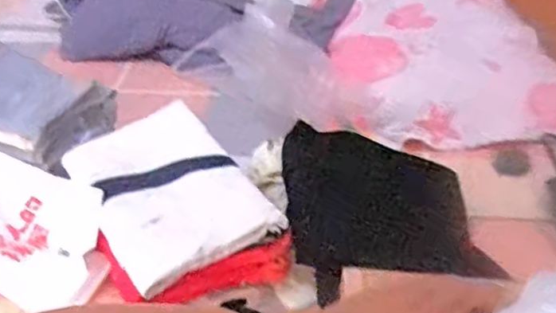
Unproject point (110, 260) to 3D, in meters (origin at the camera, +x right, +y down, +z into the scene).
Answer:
(-0.222, 0.137, 0.792)

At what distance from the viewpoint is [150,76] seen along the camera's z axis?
1.31 metres

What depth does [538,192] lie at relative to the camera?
1.03 m

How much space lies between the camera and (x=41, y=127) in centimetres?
90.1

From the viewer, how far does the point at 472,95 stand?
45.72 inches

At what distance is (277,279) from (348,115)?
1.322 feet

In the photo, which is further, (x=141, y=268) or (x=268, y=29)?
(x=268, y=29)

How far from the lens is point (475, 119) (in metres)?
1.14

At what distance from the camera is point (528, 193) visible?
3.397ft

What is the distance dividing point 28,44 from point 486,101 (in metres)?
0.96

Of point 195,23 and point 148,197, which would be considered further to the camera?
point 195,23

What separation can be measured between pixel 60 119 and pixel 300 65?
414 mm

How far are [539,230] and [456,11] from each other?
699mm

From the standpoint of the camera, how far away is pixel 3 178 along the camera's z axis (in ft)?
2.98

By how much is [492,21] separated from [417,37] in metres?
0.16

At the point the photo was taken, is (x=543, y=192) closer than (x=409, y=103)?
Yes

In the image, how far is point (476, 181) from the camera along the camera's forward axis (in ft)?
3.55

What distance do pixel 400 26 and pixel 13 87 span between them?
0.84 m

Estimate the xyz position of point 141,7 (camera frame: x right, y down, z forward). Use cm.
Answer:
(-30.9, -33.5, 138.5)

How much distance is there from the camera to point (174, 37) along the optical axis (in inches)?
55.36

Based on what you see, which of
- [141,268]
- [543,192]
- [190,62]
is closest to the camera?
[141,268]

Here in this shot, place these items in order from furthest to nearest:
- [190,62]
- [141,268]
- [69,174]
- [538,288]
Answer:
1. [190,62]
2. [69,174]
3. [141,268]
4. [538,288]

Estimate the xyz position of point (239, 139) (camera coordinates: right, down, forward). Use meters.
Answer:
(-0.078, -0.032, 1.212)
